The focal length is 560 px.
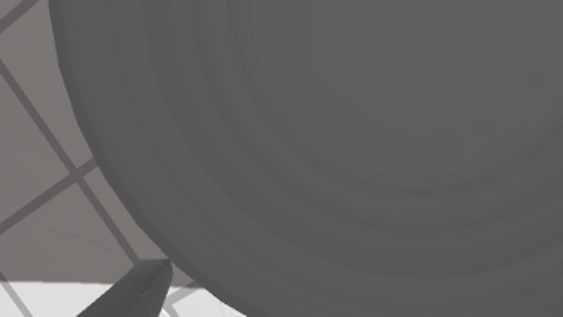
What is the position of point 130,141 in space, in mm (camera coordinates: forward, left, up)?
(142, 36, 4)

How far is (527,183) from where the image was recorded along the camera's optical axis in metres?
0.133

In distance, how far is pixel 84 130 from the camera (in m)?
0.138

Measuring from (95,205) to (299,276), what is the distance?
0.078m

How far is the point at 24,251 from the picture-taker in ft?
0.657

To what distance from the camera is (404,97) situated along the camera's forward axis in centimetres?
14.3

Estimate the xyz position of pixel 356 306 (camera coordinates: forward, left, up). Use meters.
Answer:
(0.137, -0.019, -0.036)

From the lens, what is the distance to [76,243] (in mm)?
193

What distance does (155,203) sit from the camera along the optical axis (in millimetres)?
142

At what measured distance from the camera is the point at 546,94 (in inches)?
5.15

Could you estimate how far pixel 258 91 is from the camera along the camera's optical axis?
153 millimetres
